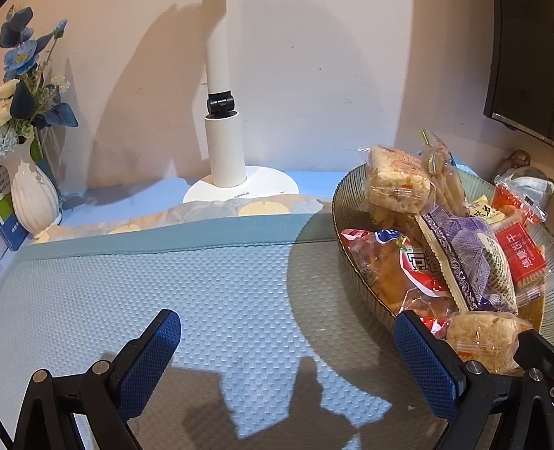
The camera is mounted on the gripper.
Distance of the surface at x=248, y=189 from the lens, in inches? Its depth is about 12.7 in.
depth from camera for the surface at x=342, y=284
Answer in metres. Close to 0.210 m.
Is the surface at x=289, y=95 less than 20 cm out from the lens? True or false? False.
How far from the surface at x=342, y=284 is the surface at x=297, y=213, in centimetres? ~9.4 cm
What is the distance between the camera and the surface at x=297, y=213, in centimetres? Its depth is about 26.9 cm.
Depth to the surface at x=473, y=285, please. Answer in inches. That's 4.5 in.
